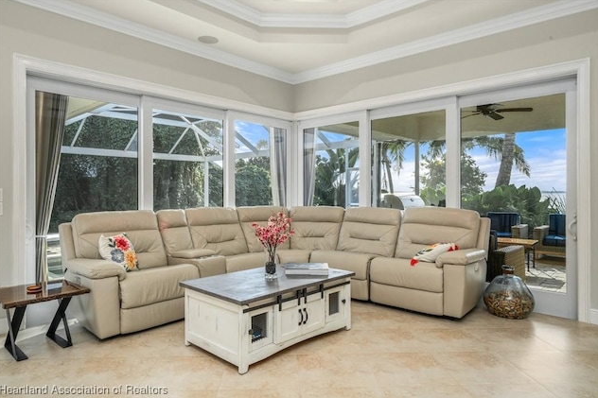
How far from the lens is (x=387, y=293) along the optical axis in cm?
377

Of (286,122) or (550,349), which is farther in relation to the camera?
(286,122)

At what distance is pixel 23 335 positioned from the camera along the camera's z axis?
310 centimetres

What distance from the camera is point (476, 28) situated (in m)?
3.92

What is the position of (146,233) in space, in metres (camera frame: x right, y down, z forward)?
(-1.50, 0.34, 3.71)

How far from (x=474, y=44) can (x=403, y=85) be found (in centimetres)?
84

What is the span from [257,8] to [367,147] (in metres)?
2.15

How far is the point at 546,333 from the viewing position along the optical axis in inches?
123

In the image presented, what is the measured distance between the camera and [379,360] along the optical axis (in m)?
2.61

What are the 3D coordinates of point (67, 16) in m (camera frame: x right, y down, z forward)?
(-2.10, -1.66, 3.44)

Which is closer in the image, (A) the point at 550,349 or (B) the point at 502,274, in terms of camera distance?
(A) the point at 550,349

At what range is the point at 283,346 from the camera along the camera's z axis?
270 centimetres

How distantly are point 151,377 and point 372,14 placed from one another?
3.71 m

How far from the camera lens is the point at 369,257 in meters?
4.02

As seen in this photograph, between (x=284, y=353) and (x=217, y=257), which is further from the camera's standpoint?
(x=217, y=257)

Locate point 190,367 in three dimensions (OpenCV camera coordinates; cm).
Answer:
(-72, 112, 252)

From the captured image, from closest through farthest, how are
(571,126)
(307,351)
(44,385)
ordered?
(44,385)
(307,351)
(571,126)

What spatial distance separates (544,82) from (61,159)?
15.3 ft

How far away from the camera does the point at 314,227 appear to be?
4914 mm

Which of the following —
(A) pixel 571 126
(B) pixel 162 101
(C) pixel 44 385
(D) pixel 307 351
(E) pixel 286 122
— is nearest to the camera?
(C) pixel 44 385

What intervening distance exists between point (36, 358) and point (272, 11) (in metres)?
3.67

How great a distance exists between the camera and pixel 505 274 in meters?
3.78

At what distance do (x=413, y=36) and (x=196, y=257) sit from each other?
3302 millimetres
